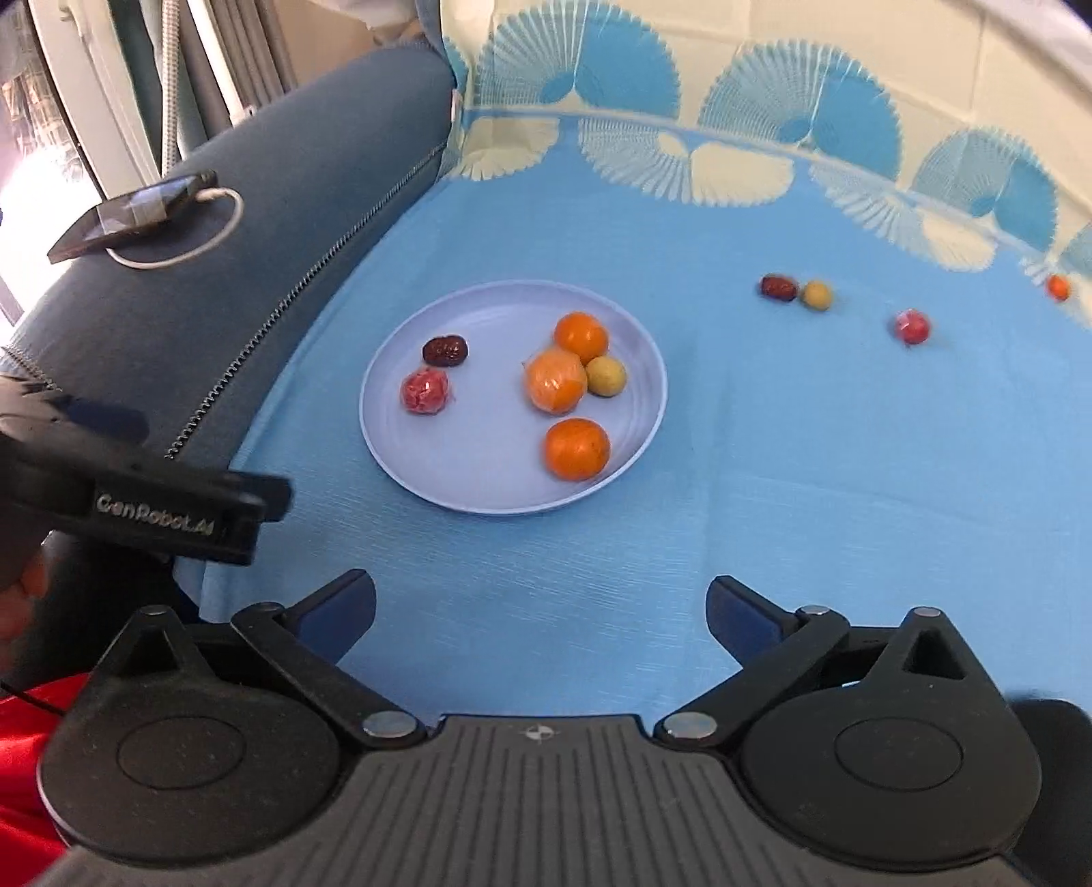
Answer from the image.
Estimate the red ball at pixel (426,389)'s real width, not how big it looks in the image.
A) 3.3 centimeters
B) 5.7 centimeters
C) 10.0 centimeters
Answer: A
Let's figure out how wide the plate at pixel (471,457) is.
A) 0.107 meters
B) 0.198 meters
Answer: B
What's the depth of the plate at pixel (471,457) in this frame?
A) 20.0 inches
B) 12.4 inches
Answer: B
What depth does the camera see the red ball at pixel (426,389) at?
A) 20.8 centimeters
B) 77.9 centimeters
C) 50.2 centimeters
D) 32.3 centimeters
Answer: D
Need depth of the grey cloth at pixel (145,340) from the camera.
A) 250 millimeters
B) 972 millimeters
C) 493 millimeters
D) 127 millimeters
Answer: A
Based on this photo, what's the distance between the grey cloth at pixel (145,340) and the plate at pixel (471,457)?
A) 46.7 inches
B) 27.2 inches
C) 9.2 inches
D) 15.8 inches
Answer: C
